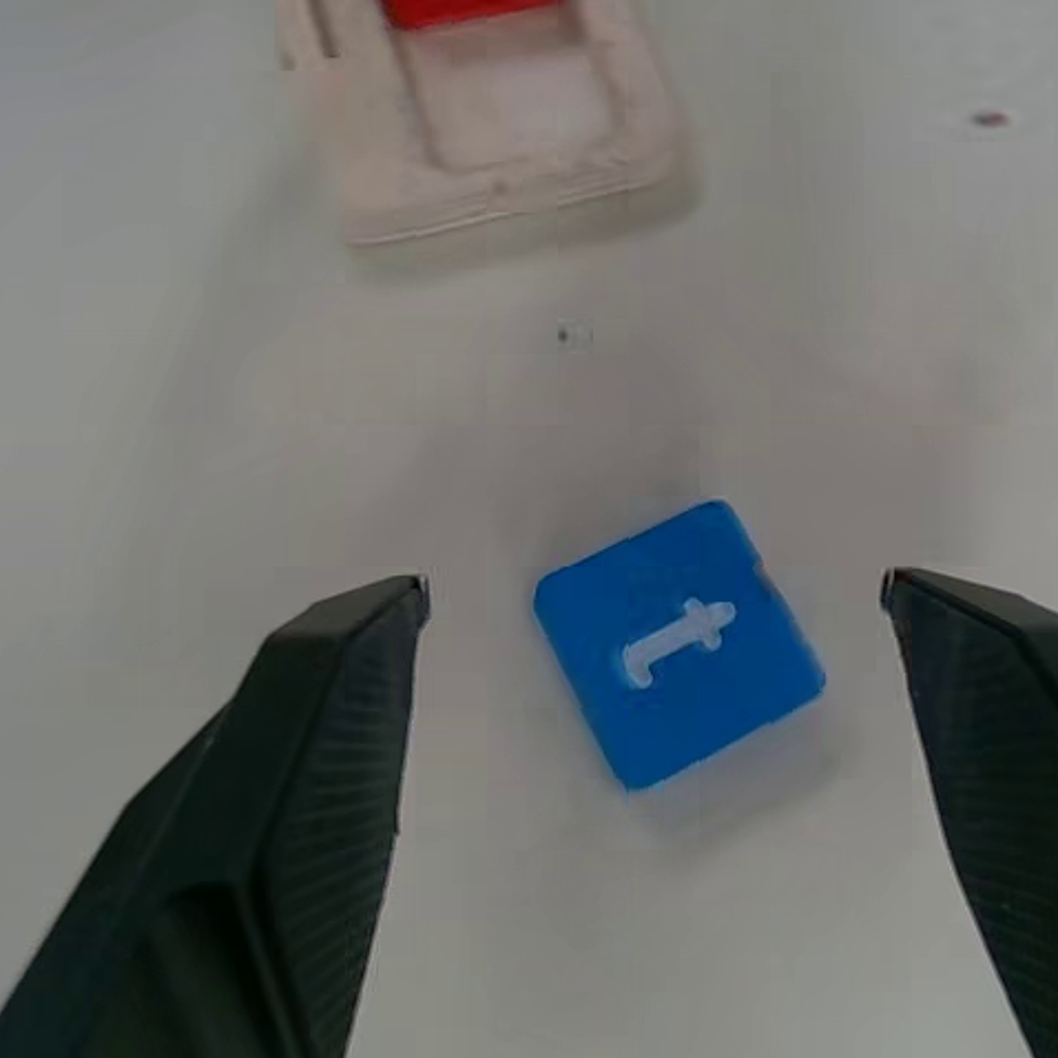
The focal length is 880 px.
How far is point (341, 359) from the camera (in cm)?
14.6
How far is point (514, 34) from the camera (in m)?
0.155
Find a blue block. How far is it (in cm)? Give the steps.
Pixel: (680, 647)
Endpoints: (627, 540), (728, 742)
Span in the image = √((728 − 627)² + (742 − 540)²) = 226 px
Real span ≈ 3.1 cm
Distance from the camera = focal length × real span ÷ span in the image = 880 × 3.1 ÷ 226 = 12.1 cm
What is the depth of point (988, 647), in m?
0.078
